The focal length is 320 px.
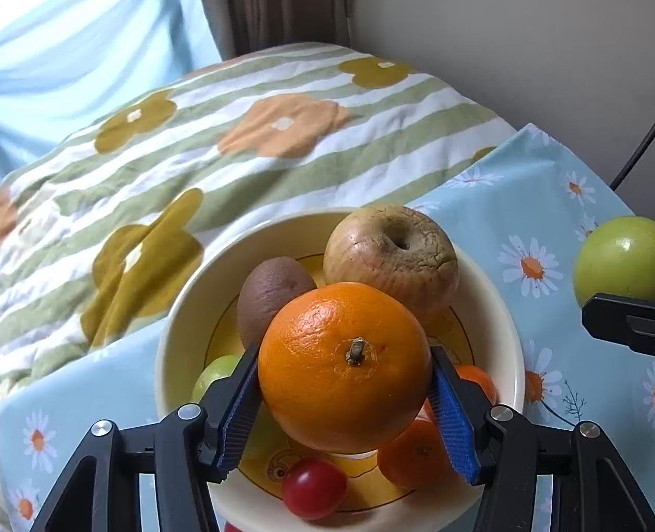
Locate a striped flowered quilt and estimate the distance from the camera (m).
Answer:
(195, 170), 0.580 m

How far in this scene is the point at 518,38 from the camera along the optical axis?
560 millimetres

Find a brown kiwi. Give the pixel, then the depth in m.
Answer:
(272, 294), 0.165 m

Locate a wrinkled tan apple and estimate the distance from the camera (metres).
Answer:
(391,258), 0.143 metres

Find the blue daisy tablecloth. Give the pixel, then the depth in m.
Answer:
[530, 201], 0.258 m

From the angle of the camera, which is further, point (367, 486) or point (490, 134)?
point (490, 134)

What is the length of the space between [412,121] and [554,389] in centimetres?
59.9

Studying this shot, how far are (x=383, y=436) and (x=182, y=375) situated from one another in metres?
0.124

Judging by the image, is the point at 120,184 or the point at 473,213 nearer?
the point at 473,213

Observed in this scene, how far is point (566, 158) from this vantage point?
289 millimetres

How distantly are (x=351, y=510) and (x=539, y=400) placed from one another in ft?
0.448

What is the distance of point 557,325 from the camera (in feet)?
0.617

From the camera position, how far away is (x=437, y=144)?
22.26 inches

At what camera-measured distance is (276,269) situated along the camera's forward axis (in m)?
0.176

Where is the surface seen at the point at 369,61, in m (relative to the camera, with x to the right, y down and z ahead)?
(0.121, -0.634, 0.834)

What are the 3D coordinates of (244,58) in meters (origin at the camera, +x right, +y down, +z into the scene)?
(-0.295, -0.710, 0.897)

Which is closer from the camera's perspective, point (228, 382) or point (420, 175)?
point (228, 382)

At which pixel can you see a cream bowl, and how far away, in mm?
(504,330), 157 mm

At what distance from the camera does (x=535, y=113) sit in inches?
25.77

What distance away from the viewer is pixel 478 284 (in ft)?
0.572

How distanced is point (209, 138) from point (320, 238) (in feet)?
1.881

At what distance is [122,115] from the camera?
72.3 cm

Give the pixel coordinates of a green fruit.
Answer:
[218,372]
